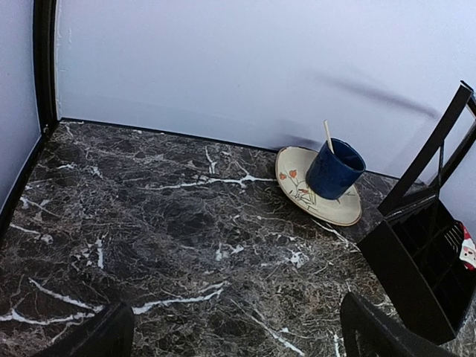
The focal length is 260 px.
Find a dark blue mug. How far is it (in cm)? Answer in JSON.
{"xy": [332, 172], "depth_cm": 42.0}
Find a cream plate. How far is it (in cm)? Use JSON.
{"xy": [343, 211], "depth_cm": 44.9}
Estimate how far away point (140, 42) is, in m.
0.351
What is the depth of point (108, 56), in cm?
35.7
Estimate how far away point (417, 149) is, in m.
0.628
